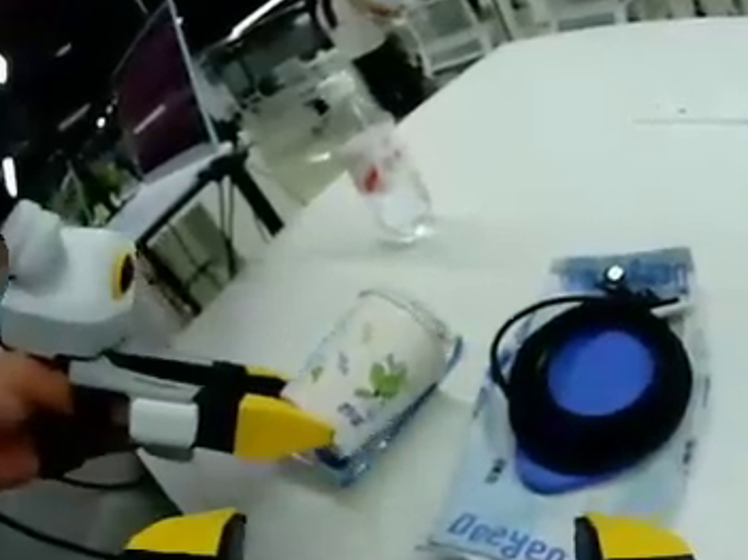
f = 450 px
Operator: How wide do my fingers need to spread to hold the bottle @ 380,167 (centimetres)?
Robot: 5.7
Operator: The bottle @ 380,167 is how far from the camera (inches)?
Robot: 15.5
